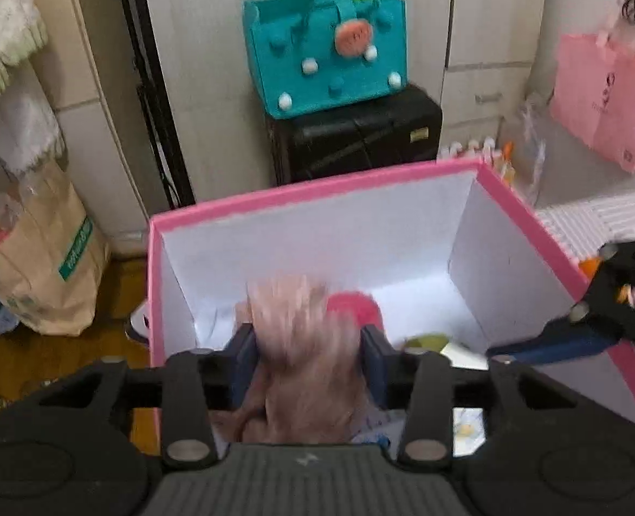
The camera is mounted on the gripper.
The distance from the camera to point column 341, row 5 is 60.8cm.
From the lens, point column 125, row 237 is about 116.2cm away.
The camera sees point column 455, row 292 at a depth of 30.5cm.
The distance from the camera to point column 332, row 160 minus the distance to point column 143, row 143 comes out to -30.2cm.
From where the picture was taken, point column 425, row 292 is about 30.6cm away.
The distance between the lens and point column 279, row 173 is 84.1cm.
